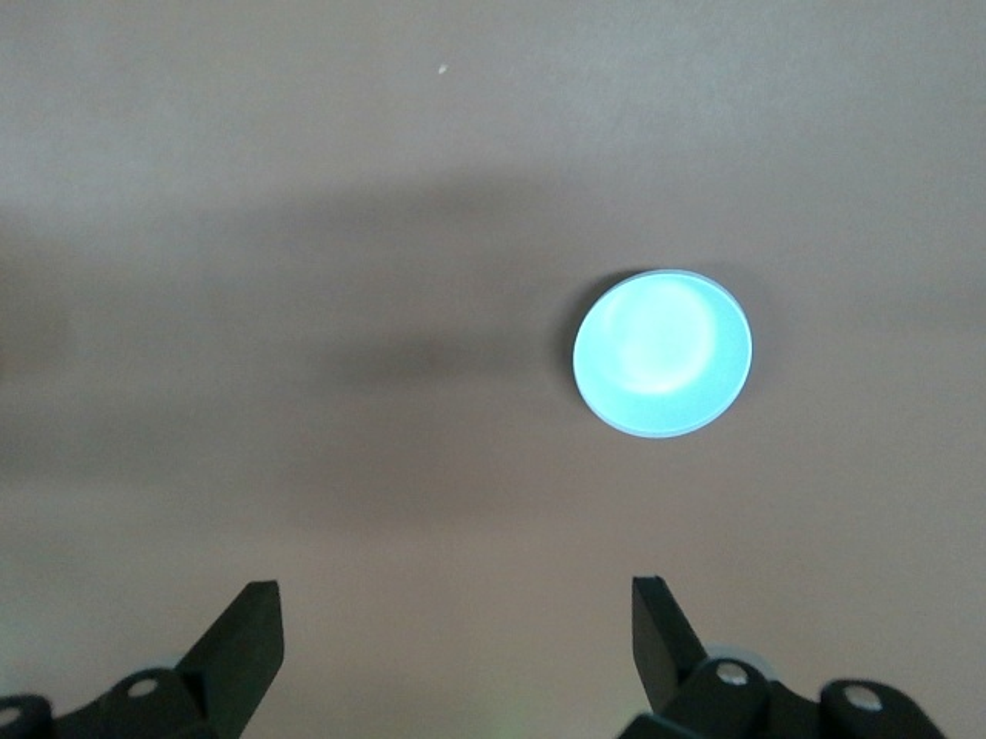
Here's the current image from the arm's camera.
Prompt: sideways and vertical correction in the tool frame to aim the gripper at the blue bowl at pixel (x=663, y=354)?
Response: The alignment correction needed for the blue bowl at pixel (x=663, y=354) in the tool frame is 13.6 cm right and 4.0 cm up.

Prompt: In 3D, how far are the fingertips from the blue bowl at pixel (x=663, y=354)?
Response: Around 31.6 cm to the blue bowl at pixel (x=663, y=354).

